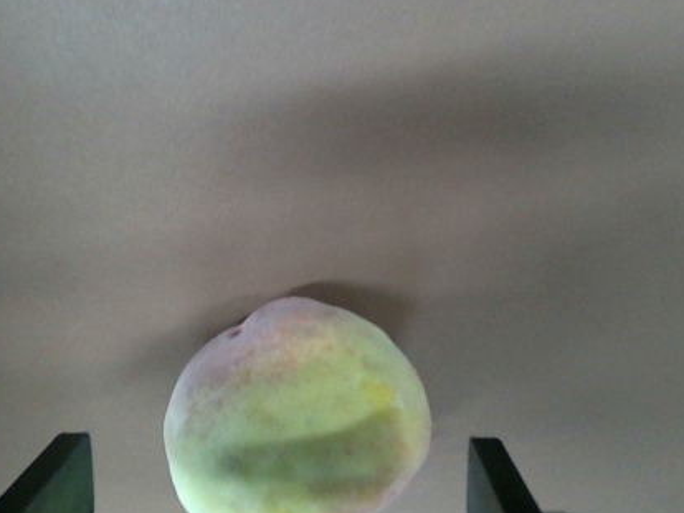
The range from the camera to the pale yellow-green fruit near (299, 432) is 16.7 centimeters.
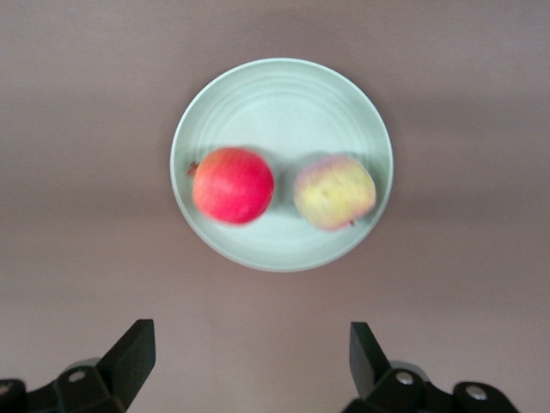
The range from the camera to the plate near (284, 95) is 33.4 centimeters.
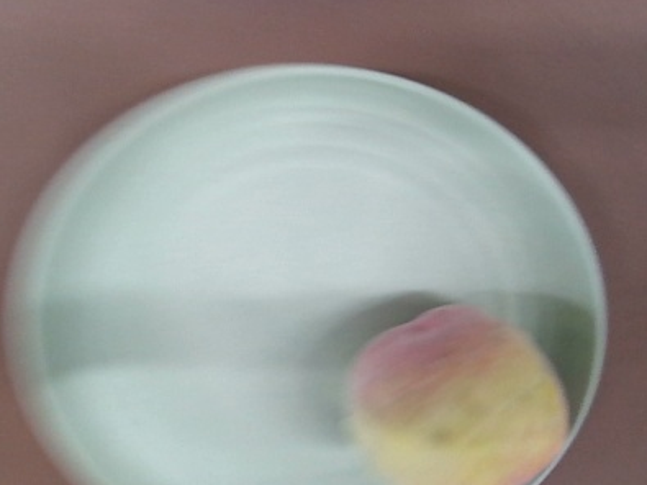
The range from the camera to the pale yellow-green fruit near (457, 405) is 21.1 centimeters.
